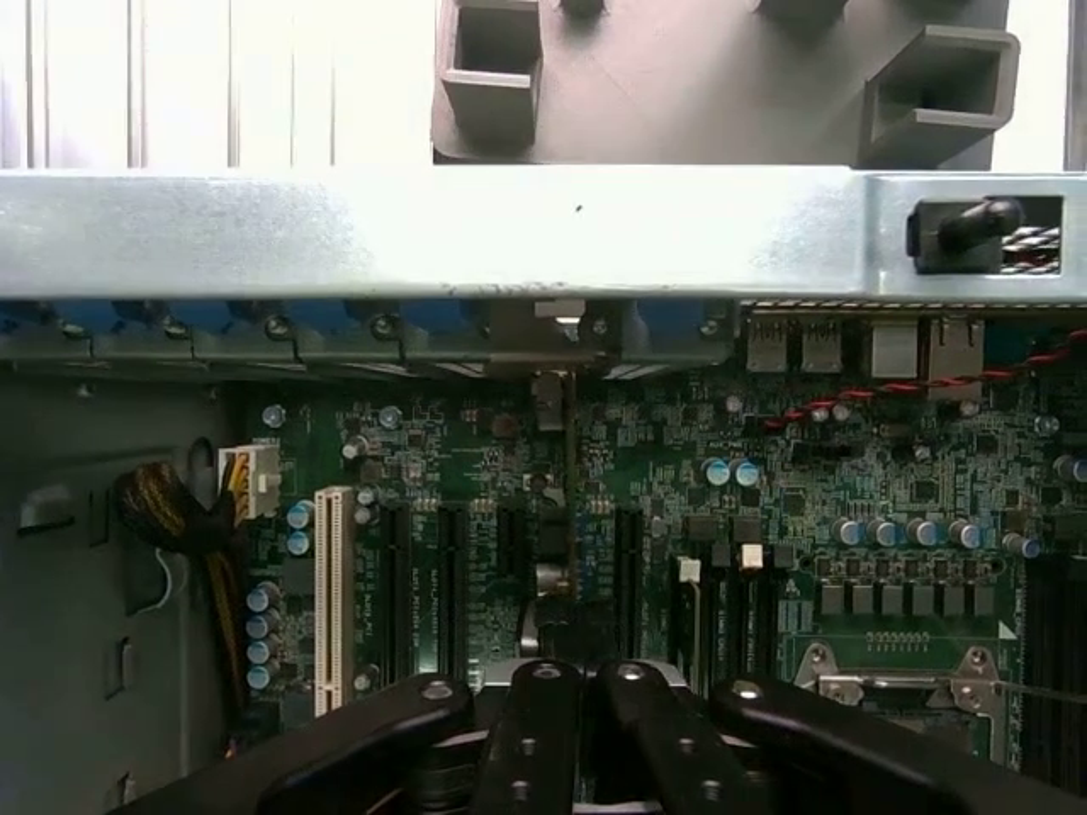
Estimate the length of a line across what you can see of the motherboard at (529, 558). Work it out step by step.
Physical size ≈ 27.3 cm
Opposite edges: (250, 554), (1026, 566)
Apparent size = √((1026 − 250)² + (566 − 554)²) = 776 px
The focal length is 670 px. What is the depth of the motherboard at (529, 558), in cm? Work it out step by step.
Depth = focal length × physical size / apparent size = 670 × 27.3 / 776 = 23.6 cm
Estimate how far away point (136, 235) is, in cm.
8.5
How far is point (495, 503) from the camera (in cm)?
23.5
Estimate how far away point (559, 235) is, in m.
0.084
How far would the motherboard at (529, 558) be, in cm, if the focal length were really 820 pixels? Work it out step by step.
Depth = focal length × physical size / apparent size = 820 × 27.3 / 776 = 28.8 cm
